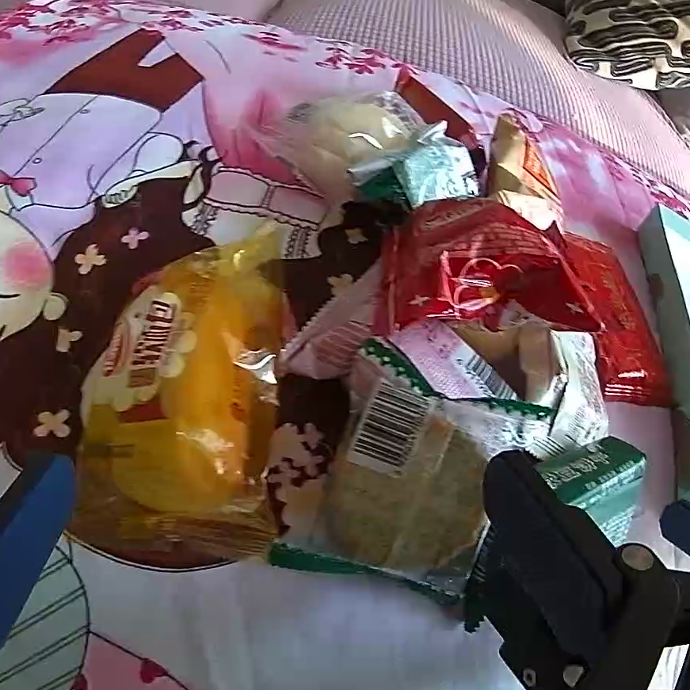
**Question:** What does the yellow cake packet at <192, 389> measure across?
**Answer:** approximately 6 centimetres

